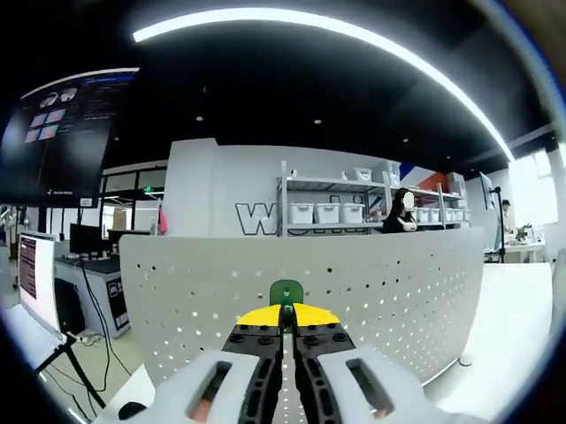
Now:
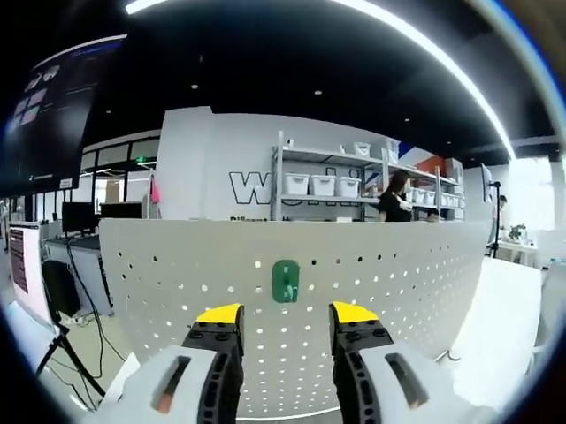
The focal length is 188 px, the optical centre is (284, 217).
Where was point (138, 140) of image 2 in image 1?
[145, 170]
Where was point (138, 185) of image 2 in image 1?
[146, 215]
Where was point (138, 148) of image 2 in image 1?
[145, 178]
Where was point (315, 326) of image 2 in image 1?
hidden
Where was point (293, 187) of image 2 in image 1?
[298, 217]
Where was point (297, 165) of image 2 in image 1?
[302, 195]
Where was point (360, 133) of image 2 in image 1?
[361, 159]
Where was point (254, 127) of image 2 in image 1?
[258, 159]
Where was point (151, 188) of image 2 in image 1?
[159, 218]
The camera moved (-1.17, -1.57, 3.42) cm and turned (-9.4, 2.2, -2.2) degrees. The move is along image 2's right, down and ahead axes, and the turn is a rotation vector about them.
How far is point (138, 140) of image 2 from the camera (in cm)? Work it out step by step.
Same point in image 1: (145, 170)
Lens distortion: too large to triangulate
Depth by eye ≈ 253.4 cm
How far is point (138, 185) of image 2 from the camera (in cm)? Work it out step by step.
Same point in image 1: (146, 215)
Lens distortion: too large to triangulate
Depth by eye ≈ 256.1 cm
